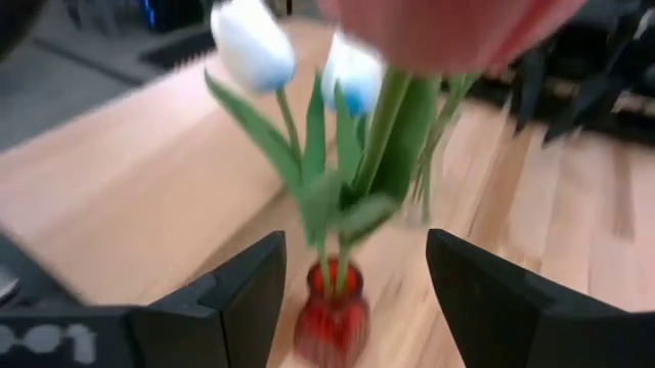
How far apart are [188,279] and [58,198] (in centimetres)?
11.9

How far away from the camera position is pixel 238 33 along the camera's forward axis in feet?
0.50

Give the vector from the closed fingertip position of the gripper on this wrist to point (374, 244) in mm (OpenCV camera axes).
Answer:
(40, 46, 264)

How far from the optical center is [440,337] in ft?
0.99

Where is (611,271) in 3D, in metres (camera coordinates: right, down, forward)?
(0.305, 0.091, 0.355)

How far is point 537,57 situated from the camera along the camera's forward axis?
0.36m

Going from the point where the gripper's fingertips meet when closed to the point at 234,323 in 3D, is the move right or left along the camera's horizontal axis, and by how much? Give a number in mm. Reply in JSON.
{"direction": "left", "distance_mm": 28}

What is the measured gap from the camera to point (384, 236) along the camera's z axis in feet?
1.25

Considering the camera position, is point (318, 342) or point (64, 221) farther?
point (318, 342)

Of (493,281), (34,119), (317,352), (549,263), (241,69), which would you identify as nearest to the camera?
(493,281)

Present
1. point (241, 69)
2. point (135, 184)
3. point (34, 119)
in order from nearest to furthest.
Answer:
point (241, 69) → point (135, 184) → point (34, 119)

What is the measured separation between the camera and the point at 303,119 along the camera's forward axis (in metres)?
0.29

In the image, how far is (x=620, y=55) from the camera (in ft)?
1.08

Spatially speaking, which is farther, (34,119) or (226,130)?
(34,119)

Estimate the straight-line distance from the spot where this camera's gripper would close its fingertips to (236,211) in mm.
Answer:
125

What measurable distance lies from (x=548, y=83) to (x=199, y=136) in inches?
14.63

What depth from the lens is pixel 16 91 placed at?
220.1cm

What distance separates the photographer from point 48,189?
0.736ft

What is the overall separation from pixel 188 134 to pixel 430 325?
27.5 centimetres

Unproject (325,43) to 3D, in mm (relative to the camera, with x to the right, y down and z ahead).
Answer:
(-5, -178, 409)

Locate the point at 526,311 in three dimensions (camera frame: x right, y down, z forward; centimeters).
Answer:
(3.6, 2.3, 6.0)

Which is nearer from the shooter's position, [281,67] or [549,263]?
[281,67]

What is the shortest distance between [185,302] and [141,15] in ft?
13.07

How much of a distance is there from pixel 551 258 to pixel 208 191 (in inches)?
14.41

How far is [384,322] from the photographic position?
311mm

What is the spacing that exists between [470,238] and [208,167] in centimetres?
29.8

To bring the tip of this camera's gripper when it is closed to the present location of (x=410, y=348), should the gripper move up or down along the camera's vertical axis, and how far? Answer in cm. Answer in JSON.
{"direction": "down", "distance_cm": 12.5}
